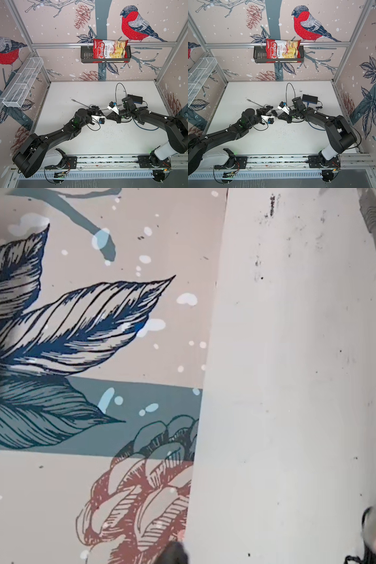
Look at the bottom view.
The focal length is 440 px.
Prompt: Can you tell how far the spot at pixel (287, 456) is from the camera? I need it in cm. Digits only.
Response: 36.8

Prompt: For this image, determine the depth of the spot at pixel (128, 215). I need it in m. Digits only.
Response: 0.617

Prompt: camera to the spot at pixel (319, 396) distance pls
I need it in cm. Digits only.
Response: 33.4

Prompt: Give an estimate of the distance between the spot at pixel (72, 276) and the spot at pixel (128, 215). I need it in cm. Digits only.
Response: 10.8

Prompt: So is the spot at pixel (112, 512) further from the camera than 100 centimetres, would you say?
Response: no

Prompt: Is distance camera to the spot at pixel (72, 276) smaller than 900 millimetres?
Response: yes

